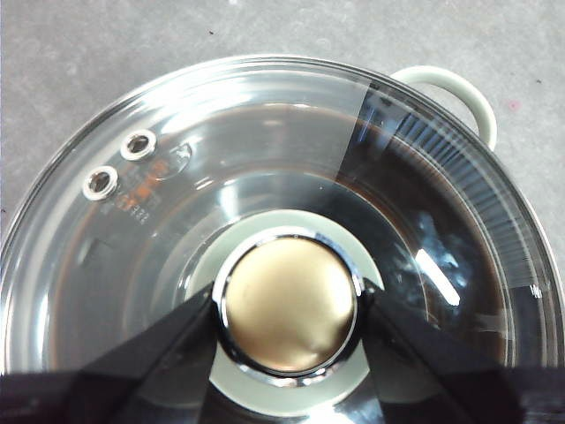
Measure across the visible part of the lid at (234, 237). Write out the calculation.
Actual span ≈ 22.8 cm
Opposite edges: (9, 233), (543, 243)
Span in pixels = sqrt((543 - 9)^2 + (243 - 233)^2) = 534 px
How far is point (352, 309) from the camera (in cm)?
11.0
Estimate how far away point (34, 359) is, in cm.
16.6
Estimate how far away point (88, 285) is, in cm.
18.0
